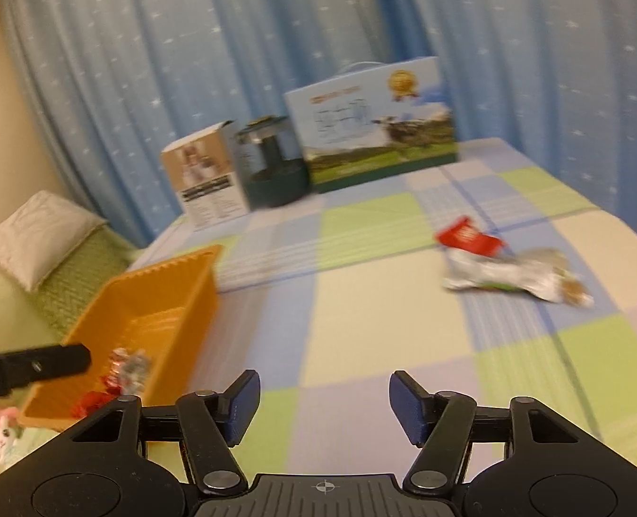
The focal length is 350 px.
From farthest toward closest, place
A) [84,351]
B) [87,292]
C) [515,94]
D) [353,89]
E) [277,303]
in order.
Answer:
[87,292] > [515,94] > [353,89] > [277,303] > [84,351]

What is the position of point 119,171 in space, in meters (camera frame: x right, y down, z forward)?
(-0.798, -0.367, 1.239)

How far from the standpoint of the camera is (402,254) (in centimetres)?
40.9

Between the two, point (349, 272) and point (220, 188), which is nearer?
point (349, 272)

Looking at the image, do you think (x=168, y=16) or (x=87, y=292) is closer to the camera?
(x=168, y=16)

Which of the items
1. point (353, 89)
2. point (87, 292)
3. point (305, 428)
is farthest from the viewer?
point (87, 292)

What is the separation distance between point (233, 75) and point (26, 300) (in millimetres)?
1074

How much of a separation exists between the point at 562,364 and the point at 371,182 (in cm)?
47.9

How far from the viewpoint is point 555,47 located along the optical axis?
544 millimetres

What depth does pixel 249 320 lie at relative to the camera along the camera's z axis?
1.289 feet

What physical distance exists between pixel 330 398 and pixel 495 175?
450 millimetres

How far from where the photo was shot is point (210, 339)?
1.267ft

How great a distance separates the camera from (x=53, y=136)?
120.6 centimetres

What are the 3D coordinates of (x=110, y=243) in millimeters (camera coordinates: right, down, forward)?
(-848, -80, 1271)

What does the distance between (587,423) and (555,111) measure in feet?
2.440

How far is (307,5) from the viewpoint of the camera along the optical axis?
0.743 meters

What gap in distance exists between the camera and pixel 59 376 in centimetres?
16.2

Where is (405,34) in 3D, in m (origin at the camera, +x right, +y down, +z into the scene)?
(0.200, -0.539, 0.702)

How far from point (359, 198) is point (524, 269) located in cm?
33.9

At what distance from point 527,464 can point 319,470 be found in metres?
0.199

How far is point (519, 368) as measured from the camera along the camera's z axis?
0.230m

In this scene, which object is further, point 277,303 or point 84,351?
point 277,303

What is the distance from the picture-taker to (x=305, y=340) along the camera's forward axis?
0.337m
